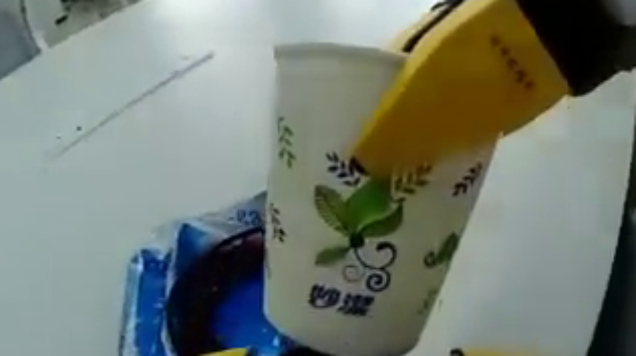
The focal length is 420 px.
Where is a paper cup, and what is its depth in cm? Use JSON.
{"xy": [363, 246], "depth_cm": 10.3}
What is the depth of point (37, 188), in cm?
38.5
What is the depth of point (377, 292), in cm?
10.7
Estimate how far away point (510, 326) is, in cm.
22.9
